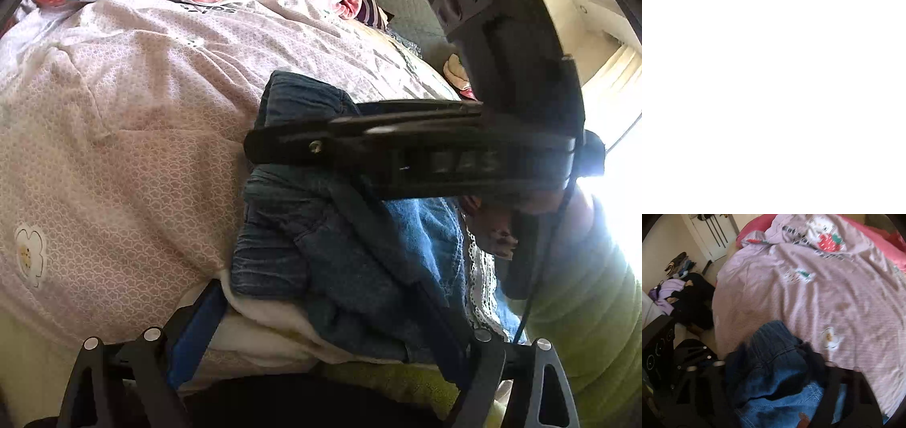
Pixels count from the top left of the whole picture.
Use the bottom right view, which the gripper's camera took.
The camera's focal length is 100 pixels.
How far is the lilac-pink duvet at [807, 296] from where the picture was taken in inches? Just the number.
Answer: 6.5
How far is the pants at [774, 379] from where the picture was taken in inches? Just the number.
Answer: 2.8
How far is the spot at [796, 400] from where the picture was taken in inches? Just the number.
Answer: 2.6
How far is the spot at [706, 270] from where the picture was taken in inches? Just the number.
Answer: 67.9
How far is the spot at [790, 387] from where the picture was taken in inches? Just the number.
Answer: 2.8
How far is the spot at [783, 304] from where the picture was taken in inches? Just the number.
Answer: 6.0
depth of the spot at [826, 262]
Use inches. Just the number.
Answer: 7.7
